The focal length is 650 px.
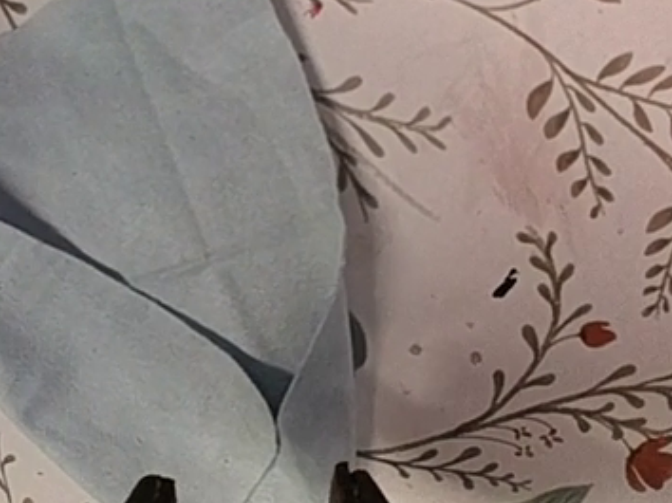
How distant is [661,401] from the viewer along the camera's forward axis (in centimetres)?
11.4

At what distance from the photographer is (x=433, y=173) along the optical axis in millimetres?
114

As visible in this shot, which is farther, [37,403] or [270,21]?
[37,403]

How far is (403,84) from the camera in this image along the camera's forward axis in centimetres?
11.1

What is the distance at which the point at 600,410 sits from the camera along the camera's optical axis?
0.384ft

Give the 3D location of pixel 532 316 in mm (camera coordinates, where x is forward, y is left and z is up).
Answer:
(116, -36, -12)

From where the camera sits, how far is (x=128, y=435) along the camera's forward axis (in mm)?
136

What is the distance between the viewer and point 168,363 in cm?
13.0

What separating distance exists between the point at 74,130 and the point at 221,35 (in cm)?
3.7

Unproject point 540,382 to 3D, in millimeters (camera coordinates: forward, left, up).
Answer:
(118, -39, -25)

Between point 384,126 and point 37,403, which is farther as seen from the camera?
point 37,403

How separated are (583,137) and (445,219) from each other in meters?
0.029

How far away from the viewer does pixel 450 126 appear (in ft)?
0.365

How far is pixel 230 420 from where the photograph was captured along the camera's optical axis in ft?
0.429

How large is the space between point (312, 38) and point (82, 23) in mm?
49

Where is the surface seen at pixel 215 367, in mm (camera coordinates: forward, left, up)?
(129, 24, -24)

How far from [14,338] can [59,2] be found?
2.97 inches

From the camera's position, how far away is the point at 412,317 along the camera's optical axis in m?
0.120

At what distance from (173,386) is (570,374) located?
0.079m

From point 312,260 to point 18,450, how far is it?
0.095 metres
